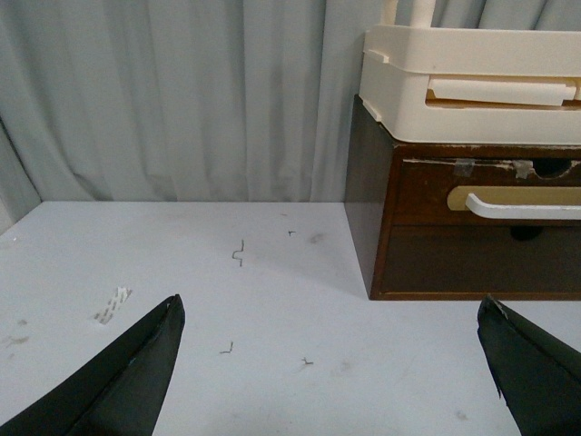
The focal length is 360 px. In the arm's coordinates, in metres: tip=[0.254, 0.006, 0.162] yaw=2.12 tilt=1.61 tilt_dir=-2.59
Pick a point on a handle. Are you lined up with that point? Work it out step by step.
Handle: at (485, 209)
Going straight down, the gripper lands: below the picture
Error right in the picture ≈ 0.208 m
Error up in the picture ≈ 0.274 m
Picture right, in the arm's axes = (cos(yaw), sin(yaw)) = (cos(2.12), sin(2.12)) = (-0.522, 0.853)
Picture up, in the arm's axes = (-sin(yaw), cos(yaw)) = (-0.853, -0.522)
Move = error right * picture right + error up * picture up = 0.208 * (-0.522, 0.853) + 0.274 * (-0.853, -0.522) = (-0.342, 0.034) m
Target = tip + move = (0.254, 0.006) + (-0.342, 0.034) = (-0.088, 0.040) m
Length of the move = sqrt((-0.342)^2 + 0.034^2) = 0.344 m
Lined up (within 0.02 m)? 0.344 >= 0.02, so no
